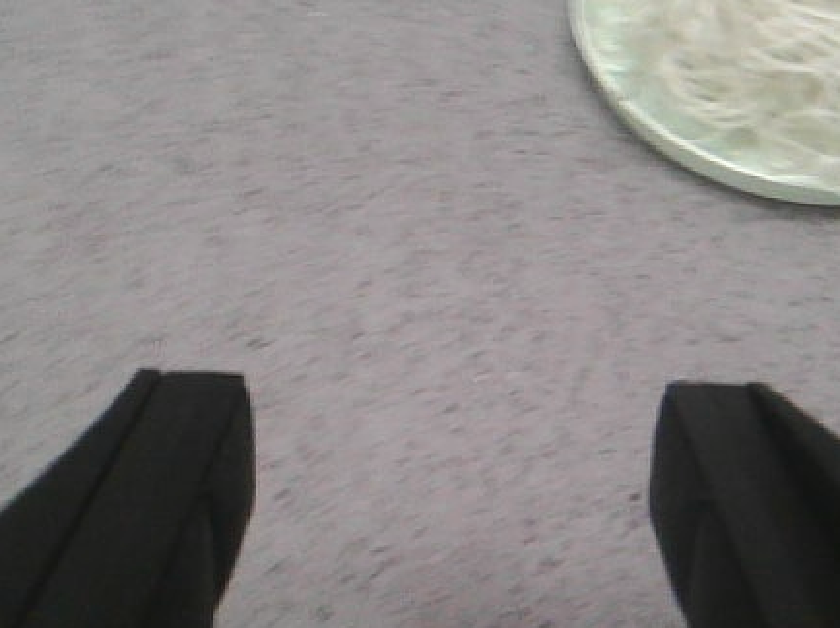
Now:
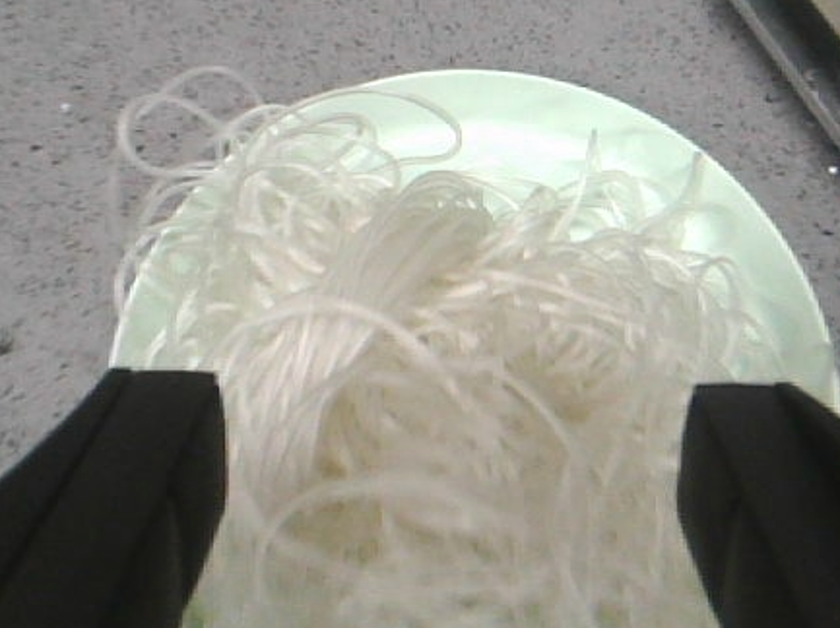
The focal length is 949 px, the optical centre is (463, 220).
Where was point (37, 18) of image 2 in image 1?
out of view
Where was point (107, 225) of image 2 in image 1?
out of view
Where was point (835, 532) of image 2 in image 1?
on the gripper
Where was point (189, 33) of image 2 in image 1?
out of view
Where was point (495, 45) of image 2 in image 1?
out of view
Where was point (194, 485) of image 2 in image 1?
on the gripper
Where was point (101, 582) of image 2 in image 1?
on the gripper
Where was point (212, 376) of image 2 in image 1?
on the gripper
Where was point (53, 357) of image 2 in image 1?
out of view
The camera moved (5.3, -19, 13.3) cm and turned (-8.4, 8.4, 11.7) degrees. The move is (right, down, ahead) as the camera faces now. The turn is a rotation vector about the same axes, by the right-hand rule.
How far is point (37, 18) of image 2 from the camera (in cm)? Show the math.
In image 1: out of view, so can't triangulate
Depth by eye ≈ 31.9 cm
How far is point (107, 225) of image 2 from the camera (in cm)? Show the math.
In image 1: out of view, so can't triangulate
Depth by eye ≈ 28.0 cm
